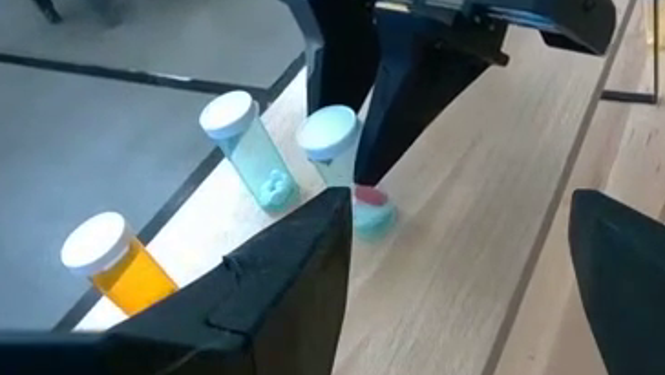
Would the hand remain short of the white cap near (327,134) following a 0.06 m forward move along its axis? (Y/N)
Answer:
Y
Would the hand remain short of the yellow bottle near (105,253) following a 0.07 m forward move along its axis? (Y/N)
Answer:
Y
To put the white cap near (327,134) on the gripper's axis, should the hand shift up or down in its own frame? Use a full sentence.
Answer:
In the gripper's own frame, pointing straight at the white cap near (327,134) requires the gripper to move down.
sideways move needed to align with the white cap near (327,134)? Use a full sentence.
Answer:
For the fingers to line up with the white cap near (327,134), the hand should shift 4.8 cm to the left.
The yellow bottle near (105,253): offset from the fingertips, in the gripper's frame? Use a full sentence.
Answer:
In the end effector's own frame, reaching the yellow bottle near (105,253) takes a move of 13.1 cm to the left, 7.2 cm down and 9.7 cm forward.
